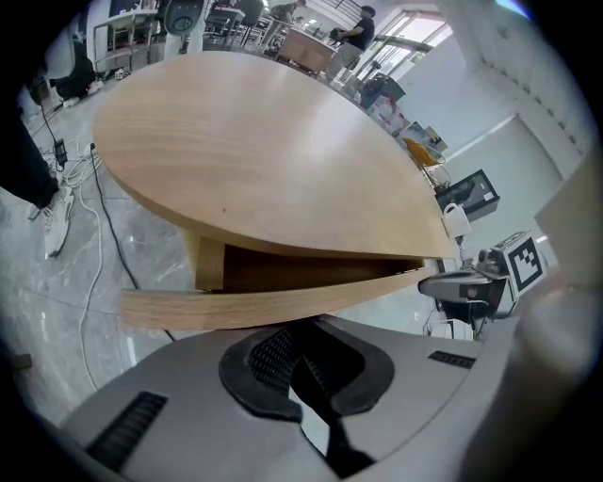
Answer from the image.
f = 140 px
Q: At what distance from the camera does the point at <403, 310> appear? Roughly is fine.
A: 0.90m
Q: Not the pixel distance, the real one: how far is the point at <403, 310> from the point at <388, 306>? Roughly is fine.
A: 0.24m
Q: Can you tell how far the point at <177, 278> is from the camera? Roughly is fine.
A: 0.37m
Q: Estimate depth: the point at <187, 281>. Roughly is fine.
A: 0.38m
